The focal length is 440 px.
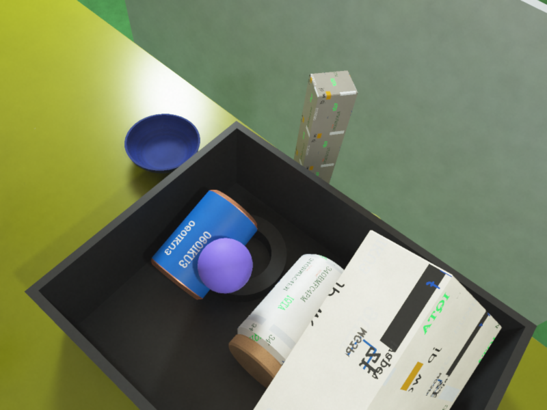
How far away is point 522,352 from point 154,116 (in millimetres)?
557

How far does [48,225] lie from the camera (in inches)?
23.30

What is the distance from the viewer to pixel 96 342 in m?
0.513

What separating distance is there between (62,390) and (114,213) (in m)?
0.228

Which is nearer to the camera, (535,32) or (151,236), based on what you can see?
(151,236)

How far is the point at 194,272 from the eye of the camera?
476 millimetres

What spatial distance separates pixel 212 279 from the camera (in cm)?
43.7

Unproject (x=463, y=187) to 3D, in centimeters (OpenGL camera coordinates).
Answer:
(40.8, 3.8, -95.6)

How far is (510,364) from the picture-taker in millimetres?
419

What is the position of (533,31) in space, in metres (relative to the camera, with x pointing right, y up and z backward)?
(0.394, 0.263, -0.673)

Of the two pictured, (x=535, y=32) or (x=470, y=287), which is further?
(x=535, y=32)

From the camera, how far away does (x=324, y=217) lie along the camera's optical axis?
553 mm

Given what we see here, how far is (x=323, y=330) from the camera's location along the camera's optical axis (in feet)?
0.932

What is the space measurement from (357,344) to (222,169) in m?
0.364

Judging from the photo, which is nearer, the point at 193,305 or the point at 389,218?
the point at 193,305

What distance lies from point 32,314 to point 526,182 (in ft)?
2.778

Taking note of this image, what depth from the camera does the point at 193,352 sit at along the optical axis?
1.692 feet
